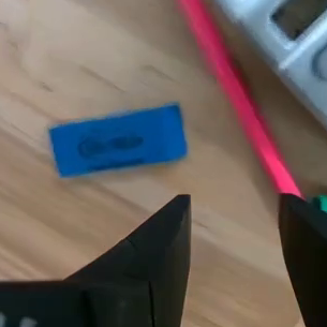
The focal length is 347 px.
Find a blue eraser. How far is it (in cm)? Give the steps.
Position in the image: (119, 140)
Opposite edges: (54, 154), (183, 130)
Size in pixels = sqrt((183 - 54)^2 + (154 - 130)^2) = 131 px
Real size ≈ 5.3 cm
Distance = focal length * real size / size in pixels = 347 * 5.3 / 131 = 14.0 cm
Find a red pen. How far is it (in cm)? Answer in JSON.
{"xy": [225, 73], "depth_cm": 12.7}
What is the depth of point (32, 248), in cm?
14.9
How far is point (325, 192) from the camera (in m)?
0.137
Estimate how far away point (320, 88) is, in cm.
11.2
